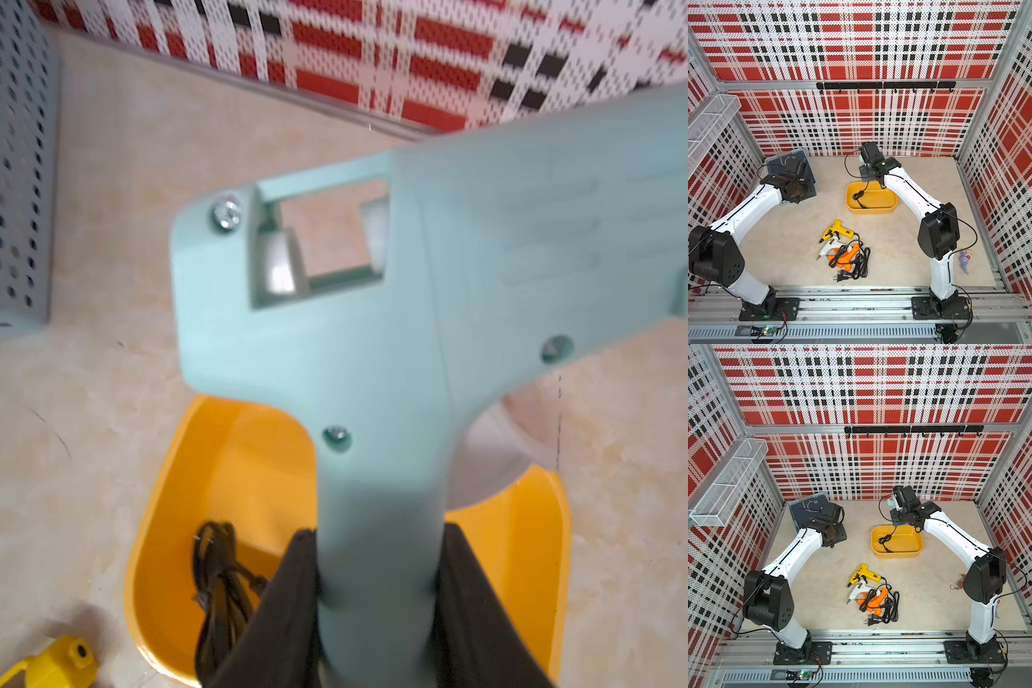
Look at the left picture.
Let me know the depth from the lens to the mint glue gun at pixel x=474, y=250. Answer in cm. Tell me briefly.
Close to 6.3 centimetres.
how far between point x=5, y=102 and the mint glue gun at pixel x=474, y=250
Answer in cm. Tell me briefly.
It comes to 40.7 centimetres.
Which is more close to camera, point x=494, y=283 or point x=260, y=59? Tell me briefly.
That's point x=494, y=283.
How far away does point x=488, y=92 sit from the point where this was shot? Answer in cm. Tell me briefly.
It's roughly 34.8 centimetres from the lens.
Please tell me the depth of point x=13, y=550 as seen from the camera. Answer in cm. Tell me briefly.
It's 29.6 centimetres away.
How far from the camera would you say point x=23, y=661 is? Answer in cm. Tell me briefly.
About 26.3 centimetres.
